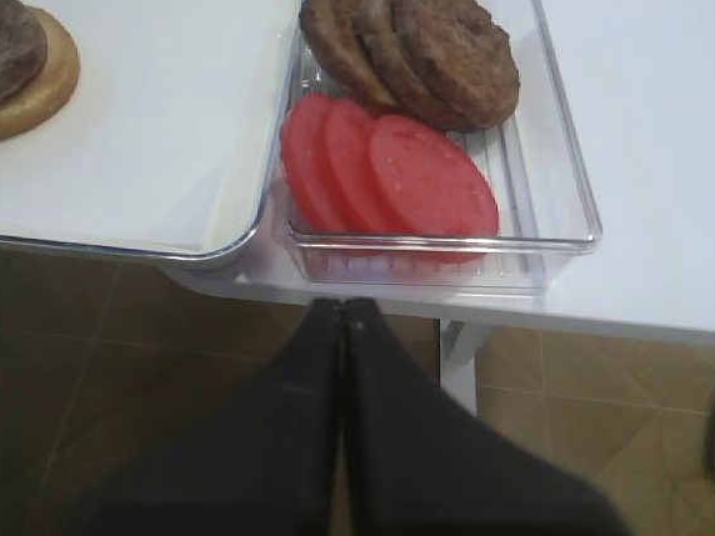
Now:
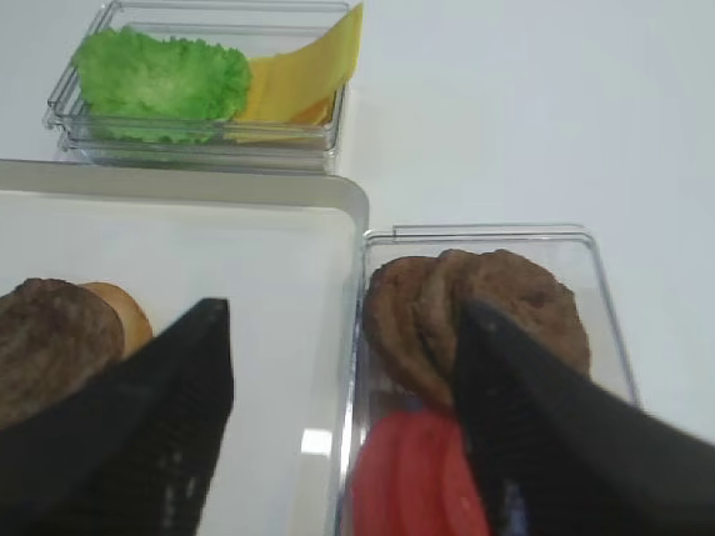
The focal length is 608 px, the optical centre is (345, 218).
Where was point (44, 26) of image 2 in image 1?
out of view
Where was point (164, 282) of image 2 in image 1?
[93, 21]
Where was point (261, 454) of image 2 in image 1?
[190, 160]
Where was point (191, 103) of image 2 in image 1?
out of view
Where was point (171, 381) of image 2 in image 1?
on the gripper
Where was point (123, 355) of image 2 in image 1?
[45, 59]
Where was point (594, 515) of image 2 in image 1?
on the gripper
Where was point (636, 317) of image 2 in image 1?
[566, 72]
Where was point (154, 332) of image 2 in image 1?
[80, 61]
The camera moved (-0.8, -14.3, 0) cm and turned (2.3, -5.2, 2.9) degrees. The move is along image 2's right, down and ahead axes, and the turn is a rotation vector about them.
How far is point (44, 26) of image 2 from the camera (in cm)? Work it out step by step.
Same point in image 1: out of view, so can't triangulate
Depth by eye ≈ 57.7 cm
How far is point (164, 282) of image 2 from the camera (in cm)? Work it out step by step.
Same point in image 1: (93, 21)
Lens distortion: small
Without the rotation = (93, 21) rotated by (-2.3, 5.2, -2.9) degrees = (149, 65)
Disparity in y = 65 − 282 = -217 px
Pixels from centre = 65 − 218 = -153 px
Depth = (focal length × move down − pixels from centre × move ahead) ÷ disparity = (608 × (-14.3) − (-153) × 0) ÷ (-217) = (-8694.4 − 0) ÷ (-217) = -8694.4 ÷ (-217) = 40.1 cm
